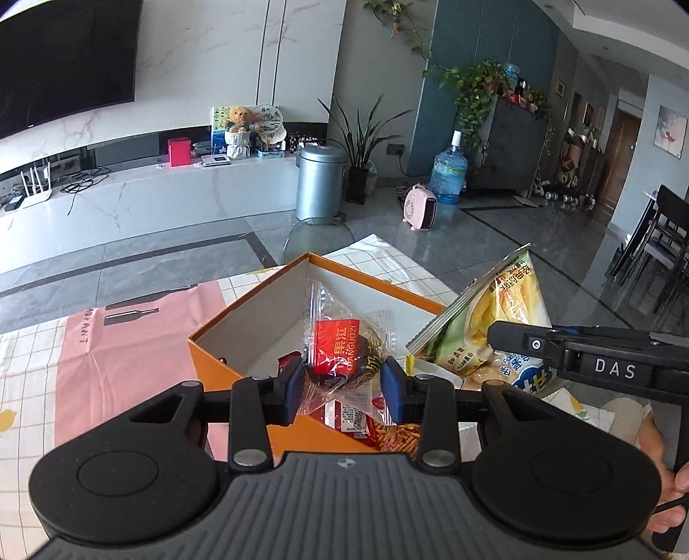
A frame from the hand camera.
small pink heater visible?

yes

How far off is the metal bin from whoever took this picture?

about 162.4 centimetres

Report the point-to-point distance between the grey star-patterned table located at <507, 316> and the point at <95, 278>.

not in this picture

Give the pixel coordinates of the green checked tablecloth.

not in frame

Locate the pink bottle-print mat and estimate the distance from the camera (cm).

<129, 340>, 39.0 centimetres

